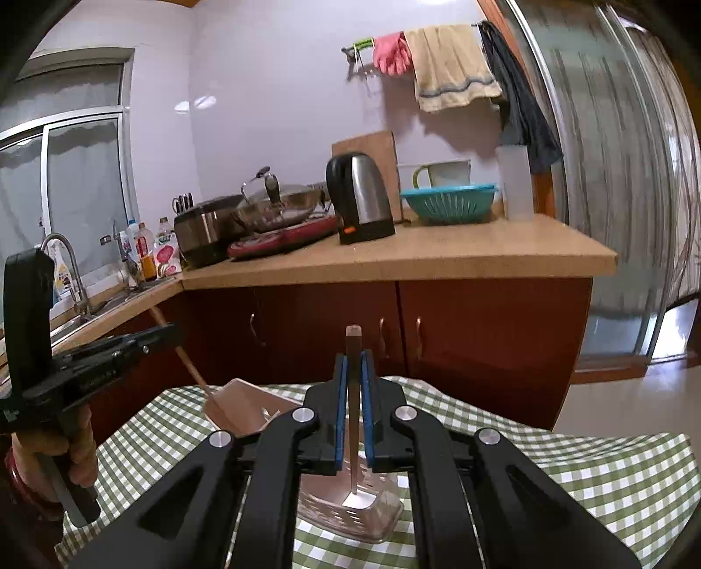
[request] camera to the point at x=334, y=198 distance pls
1: 61.2 centimetres 2: 142.3 centimetres 3: 93.3 centimetres
[reply] 1: 61.2 centimetres
[request] depth of the point at x=445, y=205
1: 64.7 centimetres 2: 35.3 centimetres 3: 118.8 centimetres
[reply] 1: 64.7 centimetres
[request] How far would I have to move to get from the point at x=379, y=455 to the point at x=486, y=303 in a straight line?
1: 42.2 centimetres 2: 22.4 centimetres
[reply] 1: 42.2 centimetres
[request] Taking depth into account, what's the distance between the point at x=445, y=205 and the point at x=469, y=237?
1: 7.1 centimetres 2: 28.5 centimetres 3: 11.3 centimetres 4: 17.9 centimetres
[reply] 4: 17.9 centimetres
[request] For my depth test, please say which of the point at x=582, y=312 and the point at x=469, y=237 is the farther object.
1: the point at x=469, y=237 2: the point at x=582, y=312
[reply] 1: the point at x=469, y=237
[request] Depth estimate for the point at x=233, y=158, please.
1: 117.7 centimetres 2: 61.2 centimetres 3: 226.2 centimetres 4: 31.8 centimetres
[reply] 1: 117.7 centimetres
[request] Tell me the distance from the viewpoint to the point at x=379, y=455.
1: 6.4 centimetres 2: 8.9 centimetres
[reply] 1: 6.4 centimetres
